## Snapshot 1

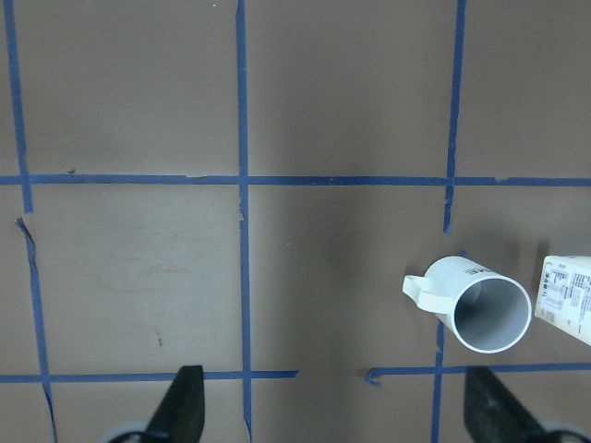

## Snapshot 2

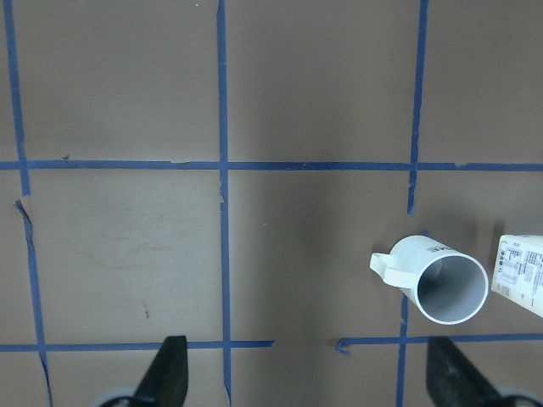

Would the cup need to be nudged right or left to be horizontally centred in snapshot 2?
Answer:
left
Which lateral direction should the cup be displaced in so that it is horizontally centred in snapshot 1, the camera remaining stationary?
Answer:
left
